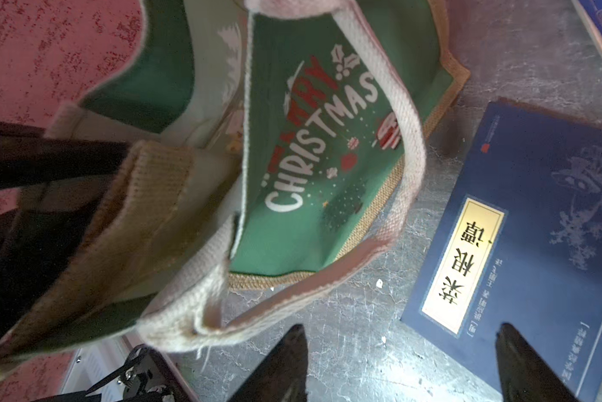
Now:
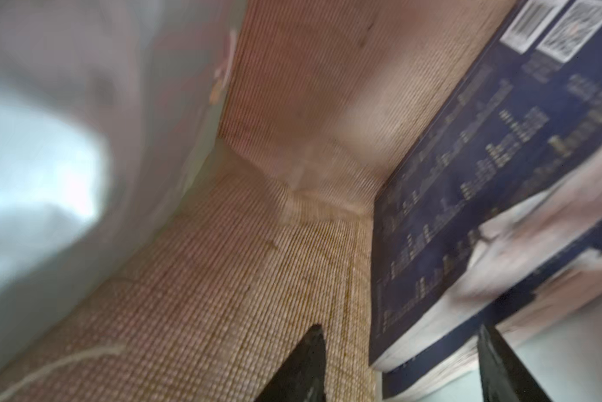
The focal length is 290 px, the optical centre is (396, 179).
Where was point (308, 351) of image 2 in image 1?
on the gripper
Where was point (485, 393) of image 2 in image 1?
on the gripper
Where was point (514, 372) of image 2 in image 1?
on the gripper
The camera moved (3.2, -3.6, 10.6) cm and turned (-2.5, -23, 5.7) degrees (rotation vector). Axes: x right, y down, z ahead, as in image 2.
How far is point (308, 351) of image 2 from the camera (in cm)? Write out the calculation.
Match in image 1: it moves with the camera, so can't triangulate
Depth by eye ≈ 8.1 cm
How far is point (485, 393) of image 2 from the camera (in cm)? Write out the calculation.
Match in image 1: it moves with the camera, so can't triangulate
Depth by eye ≈ 8.8 cm
